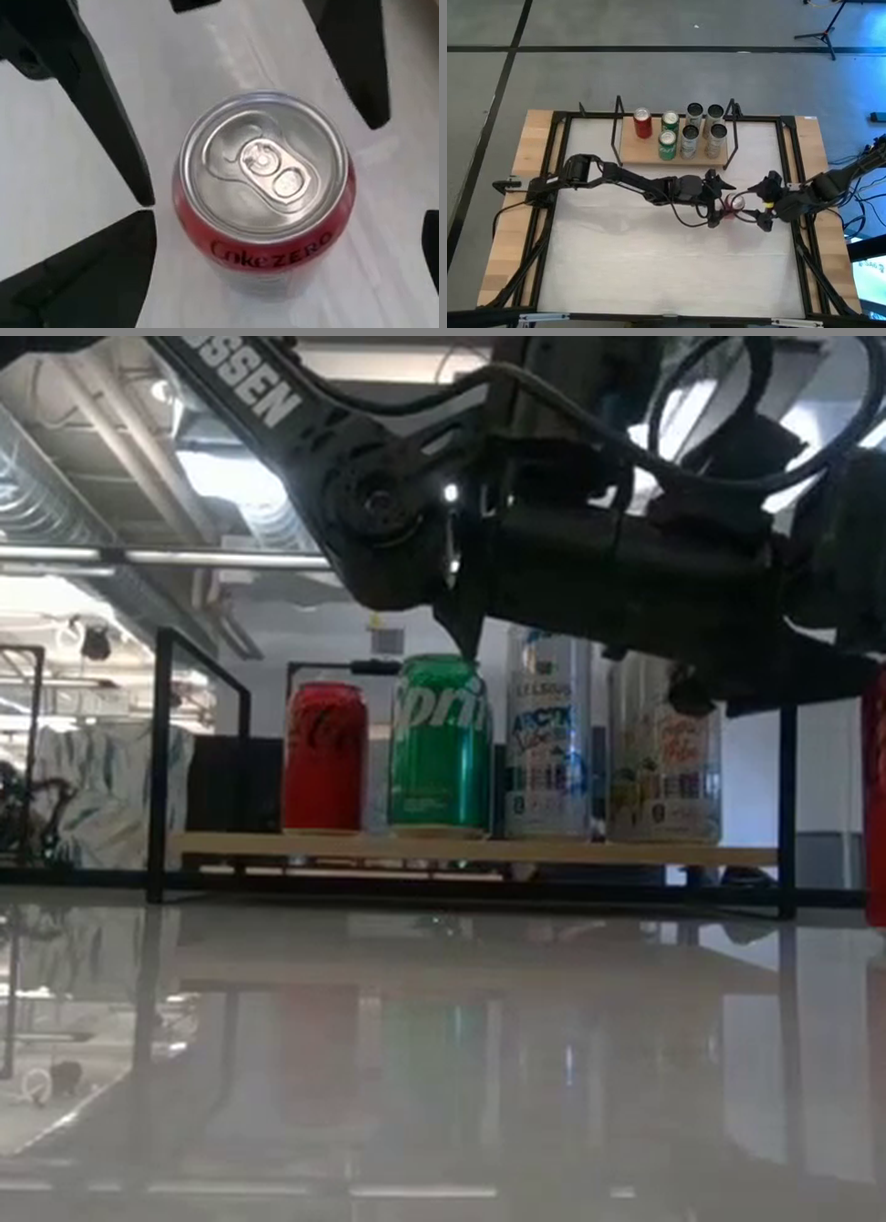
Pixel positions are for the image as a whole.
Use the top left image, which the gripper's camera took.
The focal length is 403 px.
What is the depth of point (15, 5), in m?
0.107
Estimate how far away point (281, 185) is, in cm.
12.4
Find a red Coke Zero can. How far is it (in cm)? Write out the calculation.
Pixel: (263, 192)
Endpoints: (221, 102), (302, 263)
Size in pixels = √((302 - 221)² + (263 - 102)²) = 180 px
True size ≈ 5.8 cm
Distance from the camera = focal length × true size / size in pixels = 403 × 5.8 / 180 = 13.0 cm
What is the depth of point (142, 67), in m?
0.303
